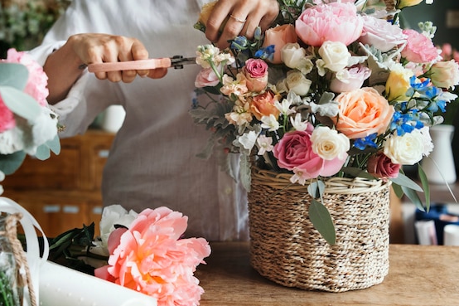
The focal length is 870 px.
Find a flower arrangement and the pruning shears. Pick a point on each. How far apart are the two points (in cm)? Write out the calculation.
Flower arrangement: pixel (327, 89), depth ~ 118.4 cm
Pruning shears: pixel (142, 64), depth ~ 127.8 cm
Offset in the image plane ~ 26.4 cm
Depth offset = 127.8 - 118.4 = 9.4 cm
Straight-line distance = sqrt(offset in the image plane**2 + depth offset**2) = sqrt(26.4**2 + 9.4**2) = 28.0 cm
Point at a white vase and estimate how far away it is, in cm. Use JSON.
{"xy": [441, 156], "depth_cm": 262.5}
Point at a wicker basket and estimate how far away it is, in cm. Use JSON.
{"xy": [305, 244], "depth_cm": 122.4}
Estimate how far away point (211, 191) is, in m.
1.552
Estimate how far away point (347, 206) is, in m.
1.206
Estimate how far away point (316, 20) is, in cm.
115.7
